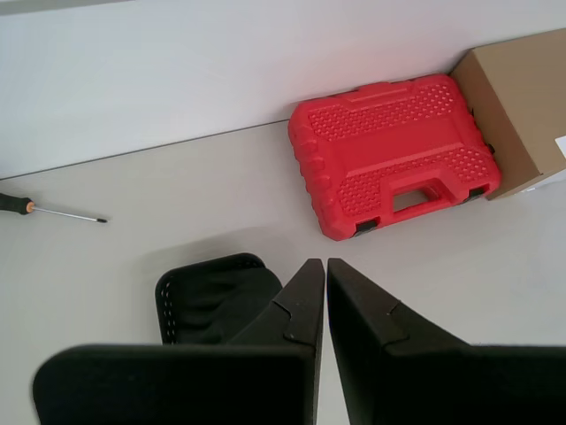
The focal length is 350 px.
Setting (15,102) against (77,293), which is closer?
(15,102)

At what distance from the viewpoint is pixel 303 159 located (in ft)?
1.512

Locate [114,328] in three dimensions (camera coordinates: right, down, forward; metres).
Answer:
(-0.210, 0.145, 0.430)

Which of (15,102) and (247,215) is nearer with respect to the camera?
(15,102)

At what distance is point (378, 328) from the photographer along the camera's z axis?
0.203ft

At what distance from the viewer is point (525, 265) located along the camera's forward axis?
20.16 inches

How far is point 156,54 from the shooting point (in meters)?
0.330

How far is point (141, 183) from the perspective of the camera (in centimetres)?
48.9

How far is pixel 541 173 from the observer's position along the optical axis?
16.70 inches

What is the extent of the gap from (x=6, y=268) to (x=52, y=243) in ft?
0.197

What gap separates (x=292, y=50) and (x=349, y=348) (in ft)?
1.181

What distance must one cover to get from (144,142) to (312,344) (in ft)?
1.585

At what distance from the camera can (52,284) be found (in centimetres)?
43.8

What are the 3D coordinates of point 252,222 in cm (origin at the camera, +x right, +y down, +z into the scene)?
(-4.3, 1.5, 48.8)

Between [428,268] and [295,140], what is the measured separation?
262 mm

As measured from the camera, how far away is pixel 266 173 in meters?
0.511

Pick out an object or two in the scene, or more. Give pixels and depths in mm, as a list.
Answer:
- basket [209, 300]: 414 mm
